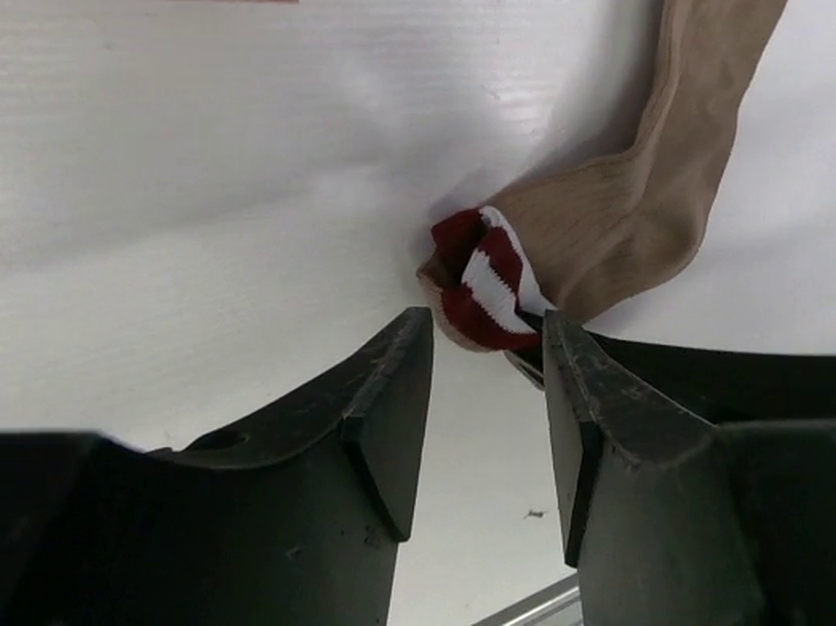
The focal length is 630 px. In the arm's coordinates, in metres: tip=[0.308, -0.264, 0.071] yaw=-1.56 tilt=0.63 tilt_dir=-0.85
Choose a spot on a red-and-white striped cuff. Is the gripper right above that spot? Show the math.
Red-and-white striped cuff: pixel (480, 249)
Where the gripper would land: (399, 224)
Gap right in the image ≈ 0.021 m
Gap up in the image ≈ -0.007 m
Image right, in the arm's axes = (cos(yaw), sin(yaw)) = (cos(-1.56), sin(-1.56)) = (0.011, -1.000)
Image up, in the arm's axes = (-sin(yaw), cos(yaw)) = (1.000, 0.011)
Move = gap right × image right + gap up × image up = 0.021 × (0.011, -1.000) + (-0.007) × (1.000, 0.011) = (-0.007, -0.021) m
Target = tip + move = (0.308, -0.264) + (-0.007, -0.021) = (0.301, -0.285) m
Distance to move = √((-0.007)² + (-0.021)²) = 0.022 m
Lined up (within 0.02 m)? 0.022 ≥ 0.02, so no
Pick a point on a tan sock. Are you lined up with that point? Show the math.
Tan sock: pixel (608, 227)
Where the gripper would land: (399, 224)
Gap right in the image ≈ 0.080 m
Gap up in the image ≈ -0.019 m
Image right, in the arm's axes = (cos(yaw), sin(yaw)) = (cos(-1.56), sin(-1.56)) = (0.011, -1.000)
Image up, in the arm's axes = (-sin(yaw), cos(yaw)) = (1.000, 0.011)
Move = gap right × image right + gap up × image up = 0.080 × (0.011, -1.000) + (-0.019) × (1.000, 0.011) = (-0.018, -0.080) m
Target = tip + move = (0.308, -0.264) + (-0.018, -0.080) = (0.290, -0.344) m
Distance to move = √((-0.018)² + (-0.080)²) = 0.082 m
Lined up (within 0.02 m)? 0.082 ≥ 0.02, so no
